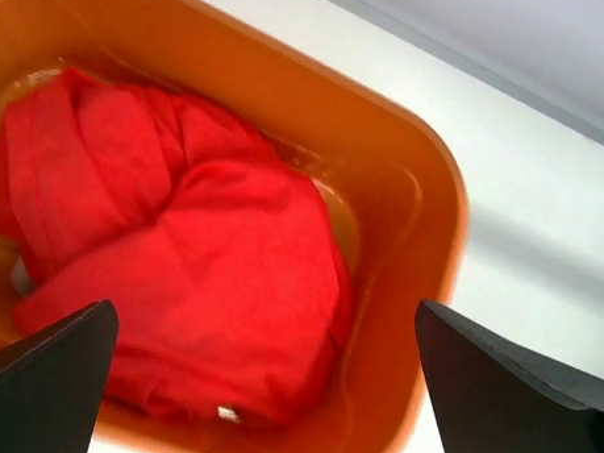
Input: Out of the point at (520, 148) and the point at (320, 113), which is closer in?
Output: Comparing the point at (520, 148) and the point at (320, 113), the smaller distance from the camera belongs to the point at (320, 113).
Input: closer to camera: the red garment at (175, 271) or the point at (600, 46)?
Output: Comparing the red garment at (175, 271) and the point at (600, 46), the smaller distance from the camera belongs to the red garment at (175, 271).
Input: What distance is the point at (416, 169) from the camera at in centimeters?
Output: Judging by eye, the point at (416, 169) is 41 centimeters from the camera.
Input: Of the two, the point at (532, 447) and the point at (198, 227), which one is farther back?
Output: Between the point at (532, 447) and the point at (198, 227), the one lying at greater depth is the point at (198, 227).
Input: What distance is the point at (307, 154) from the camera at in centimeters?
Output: From the lens, the point at (307, 154) is about 46 centimeters away.
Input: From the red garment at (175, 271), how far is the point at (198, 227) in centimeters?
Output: Measured point to point, the red garment at (175, 271) and the point at (198, 227) are 4 centimeters apart.
